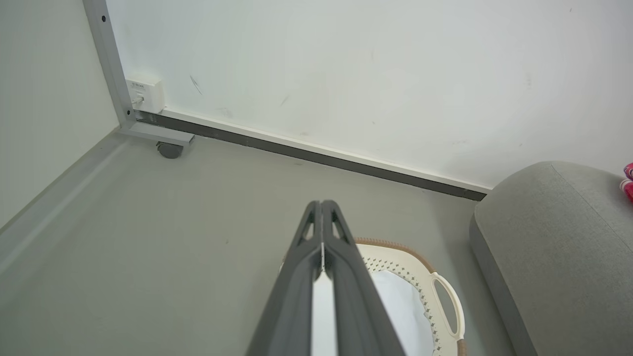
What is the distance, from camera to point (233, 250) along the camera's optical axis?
0.560m

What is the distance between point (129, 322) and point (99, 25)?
60.3 centimetres

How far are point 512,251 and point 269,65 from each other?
762mm

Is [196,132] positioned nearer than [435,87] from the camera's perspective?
No

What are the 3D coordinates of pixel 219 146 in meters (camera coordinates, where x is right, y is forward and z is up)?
(-0.330, 0.809, 0.144)

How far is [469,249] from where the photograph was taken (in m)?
0.739

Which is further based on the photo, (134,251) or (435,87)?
(435,87)

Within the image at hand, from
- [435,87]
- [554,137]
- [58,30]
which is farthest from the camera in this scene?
[554,137]

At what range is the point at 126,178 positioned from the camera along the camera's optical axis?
2.067ft

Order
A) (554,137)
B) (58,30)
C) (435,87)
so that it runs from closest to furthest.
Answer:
(58,30) < (435,87) < (554,137)

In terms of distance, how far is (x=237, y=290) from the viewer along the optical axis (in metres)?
0.500

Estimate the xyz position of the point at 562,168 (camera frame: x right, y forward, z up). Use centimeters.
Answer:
(54.4, 51.7, 4.6)

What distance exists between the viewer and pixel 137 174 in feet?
2.125

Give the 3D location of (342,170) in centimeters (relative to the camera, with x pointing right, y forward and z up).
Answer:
(9.1, 87.8, 6.8)

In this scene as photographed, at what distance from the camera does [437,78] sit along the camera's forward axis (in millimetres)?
651

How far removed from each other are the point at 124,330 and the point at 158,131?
0.508 m

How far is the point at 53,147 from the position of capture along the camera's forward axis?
45.9 centimetres

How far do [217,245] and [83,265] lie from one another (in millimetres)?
255

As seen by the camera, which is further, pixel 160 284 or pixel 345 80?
pixel 345 80

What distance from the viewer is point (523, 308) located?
0.484 meters

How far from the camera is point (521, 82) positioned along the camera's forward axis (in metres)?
0.635

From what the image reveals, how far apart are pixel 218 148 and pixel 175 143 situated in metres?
0.141

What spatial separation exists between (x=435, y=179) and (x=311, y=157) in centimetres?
45.8
